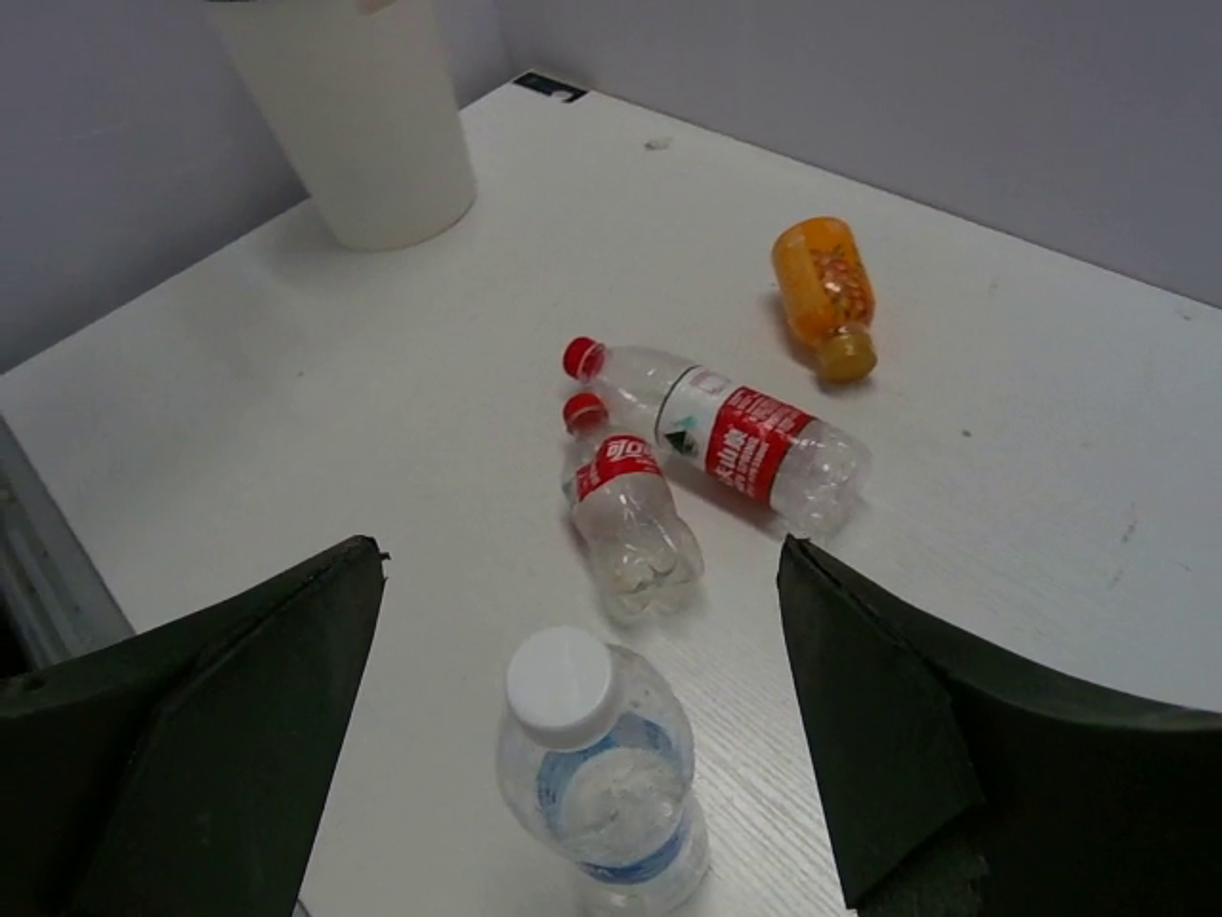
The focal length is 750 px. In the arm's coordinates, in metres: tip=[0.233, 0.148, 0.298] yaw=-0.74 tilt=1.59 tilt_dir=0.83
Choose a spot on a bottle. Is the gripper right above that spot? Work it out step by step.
Bottle: at (602, 774)
Spot straight below the gripper: (625, 709)
Offset right in the picture ≈ -0.012 m
Offset up in the picture ≈ -0.005 m
Picture right, in the arm's axes = (cos(yaw), sin(yaw)) = (cos(-0.74), sin(-0.74)) = (0.738, -0.674)
Picture up, in the arm's axes = (-sin(yaw), cos(yaw)) = (0.674, 0.738)
Move = offset right * picture right + offset up * picture up = -0.012 * (0.738, -0.674) + (-0.005) * (0.674, 0.738) = (-0.012, 0.004) m
Goal = tip + move = (0.233, 0.148) + (-0.012, 0.004) = (0.221, 0.152) m
Distance to move = sqrt((-0.012)^2 + 0.004^2) = 0.013 m
Lined up (within 0.02 m)? 0.013 < 0.02, so yes
